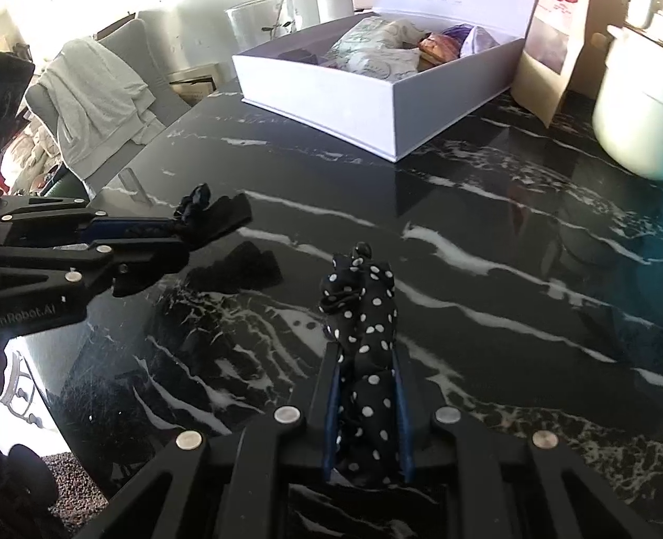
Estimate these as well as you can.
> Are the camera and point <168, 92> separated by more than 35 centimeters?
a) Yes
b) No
a) Yes
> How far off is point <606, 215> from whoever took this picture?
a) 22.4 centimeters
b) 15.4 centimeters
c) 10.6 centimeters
b) 15.4 centimeters
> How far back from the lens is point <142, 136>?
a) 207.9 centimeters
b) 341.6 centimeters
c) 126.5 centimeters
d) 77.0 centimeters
d) 77.0 centimeters
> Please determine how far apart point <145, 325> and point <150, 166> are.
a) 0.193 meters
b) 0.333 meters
a) 0.193 meters
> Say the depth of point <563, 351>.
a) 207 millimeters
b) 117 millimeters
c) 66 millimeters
b) 117 millimeters
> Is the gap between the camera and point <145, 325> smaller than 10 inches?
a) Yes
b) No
a) Yes
